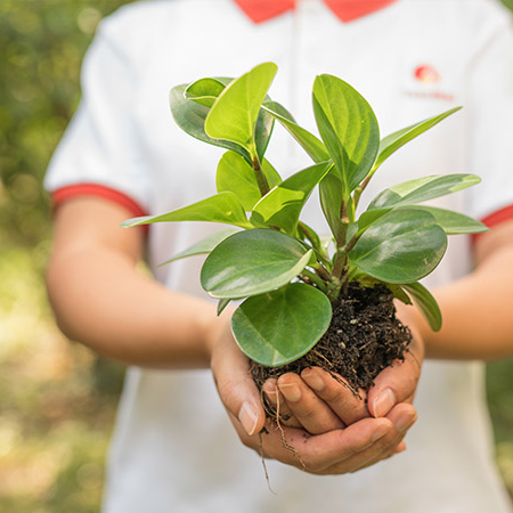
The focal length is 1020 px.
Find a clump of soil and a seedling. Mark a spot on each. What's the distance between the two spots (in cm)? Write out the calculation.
Clump of soil: at (353, 340), depth ≈ 76.8 cm
Seedling: at (276, 203), depth ≈ 72.9 cm
Offset in the image plane ≈ 11.6 cm
Depth offset = 76.8 − 72.9 = 3.9 cm
Straight-line distance = √(offset in the image plane² + depth offset²) = √(11.6² + 3.9²) = 12.2 cm
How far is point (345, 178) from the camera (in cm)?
75.2
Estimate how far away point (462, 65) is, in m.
1.09
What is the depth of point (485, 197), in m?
1.07
